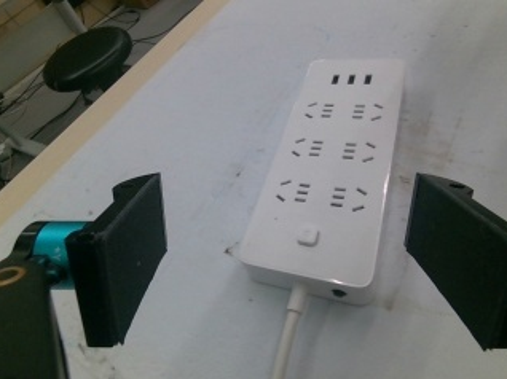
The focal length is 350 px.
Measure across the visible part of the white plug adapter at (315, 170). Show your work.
Real size ≈ 8.3 cm
Edge pixels: (273, 162), (385, 184)
Apparent size = √((385 − 273)² + (184 − 162)²) = 114 px
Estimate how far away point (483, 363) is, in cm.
18.4
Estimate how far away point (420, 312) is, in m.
0.206
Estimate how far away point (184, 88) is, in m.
0.417
